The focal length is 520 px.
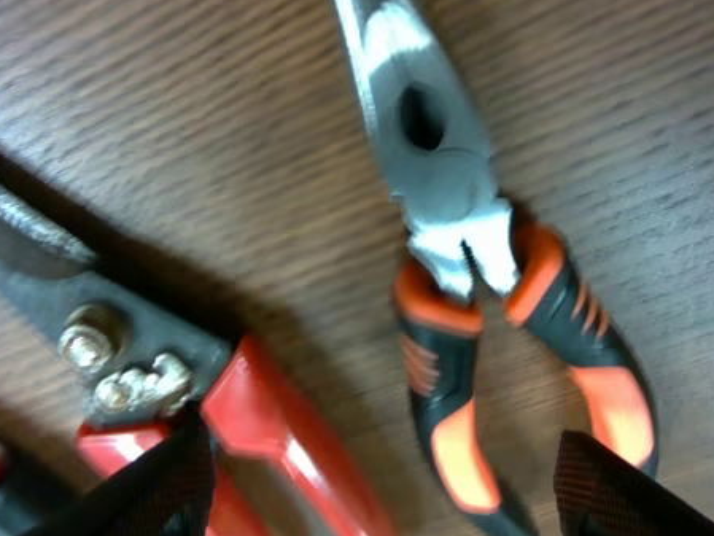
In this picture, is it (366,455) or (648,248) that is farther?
(366,455)

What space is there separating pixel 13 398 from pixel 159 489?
77mm

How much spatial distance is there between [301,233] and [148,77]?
1.56 inches

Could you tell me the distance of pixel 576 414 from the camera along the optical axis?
0.13 metres

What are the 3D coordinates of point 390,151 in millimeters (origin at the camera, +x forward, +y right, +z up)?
(87, 6, 20)

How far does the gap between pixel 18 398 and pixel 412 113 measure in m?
0.12

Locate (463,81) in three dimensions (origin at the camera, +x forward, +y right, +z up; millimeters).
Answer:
(92, 19, 34)

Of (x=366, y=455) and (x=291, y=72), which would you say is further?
(x=366, y=455)

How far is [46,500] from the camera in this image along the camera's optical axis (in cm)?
13.6

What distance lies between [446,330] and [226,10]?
6.9cm

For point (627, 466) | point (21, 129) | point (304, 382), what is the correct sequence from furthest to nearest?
point (304, 382)
point (21, 129)
point (627, 466)

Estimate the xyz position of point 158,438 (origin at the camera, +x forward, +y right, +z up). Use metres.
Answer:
(0.116, -0.044, -0.038)

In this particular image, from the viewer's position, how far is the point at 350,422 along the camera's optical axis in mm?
133

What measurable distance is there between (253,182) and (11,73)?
1.76 inches

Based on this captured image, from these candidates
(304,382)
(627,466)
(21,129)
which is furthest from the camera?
(304,382)

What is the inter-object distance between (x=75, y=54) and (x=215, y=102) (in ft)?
0.08

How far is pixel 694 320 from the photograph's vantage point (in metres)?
0.12

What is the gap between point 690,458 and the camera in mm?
142

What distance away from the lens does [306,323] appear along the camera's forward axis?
11.8cm

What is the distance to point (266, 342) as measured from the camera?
0.12 metres

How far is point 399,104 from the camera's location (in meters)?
0.08

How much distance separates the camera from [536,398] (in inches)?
5.12

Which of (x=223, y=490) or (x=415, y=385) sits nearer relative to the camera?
(x=415, y=385)
